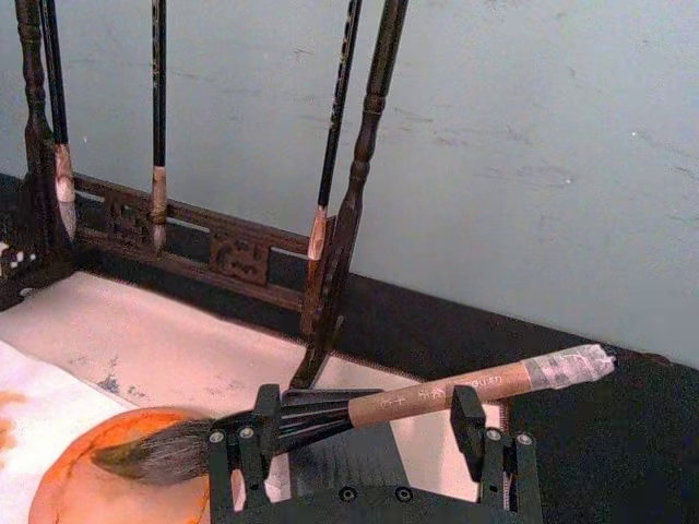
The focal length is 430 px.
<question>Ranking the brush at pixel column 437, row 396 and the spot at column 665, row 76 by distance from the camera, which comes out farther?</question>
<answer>That's the spot at column 665, row 76.</answer>
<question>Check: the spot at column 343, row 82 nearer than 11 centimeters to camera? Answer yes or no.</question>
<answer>no</answer>
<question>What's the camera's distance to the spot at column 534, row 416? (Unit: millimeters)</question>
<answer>I'd estimate 336 millimeters.</answer>
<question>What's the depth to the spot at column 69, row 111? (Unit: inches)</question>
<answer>20.7 inches, roughly.</answer>
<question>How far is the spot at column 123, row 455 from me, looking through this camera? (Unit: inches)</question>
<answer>About 8.7 inches from the camera.</answer>
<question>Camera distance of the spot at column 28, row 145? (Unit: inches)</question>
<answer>12.9 inches, roughly.</answer>
